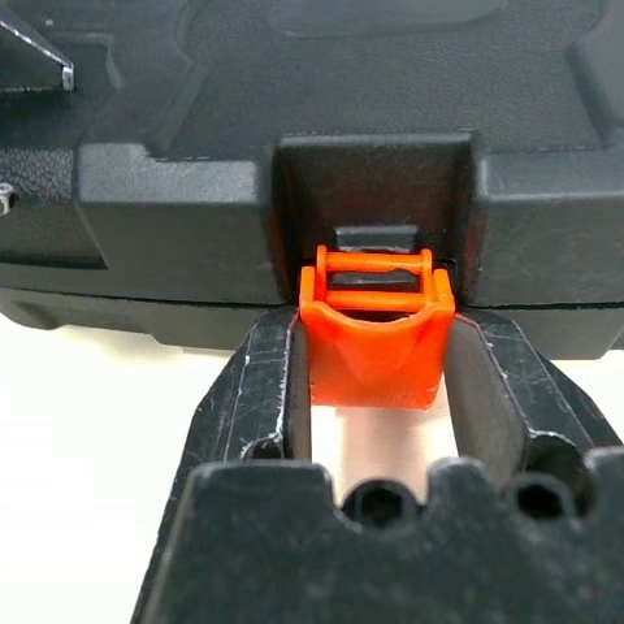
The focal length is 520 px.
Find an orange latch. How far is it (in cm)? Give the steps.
Position in the image: (364, 363)
Edge pixels: (303, 324), (449, 330)
Apparent span = sqrt((449 - 303)**2 + (330 - 324)**2) = 146 px
True span ~ 2.7 cm
Distance = focal length * true span / apparent span = 520 * 2.7 / 146 = 9.6 cm
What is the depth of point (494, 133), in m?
0.086
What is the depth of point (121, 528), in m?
0.110
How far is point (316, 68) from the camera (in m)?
0.103
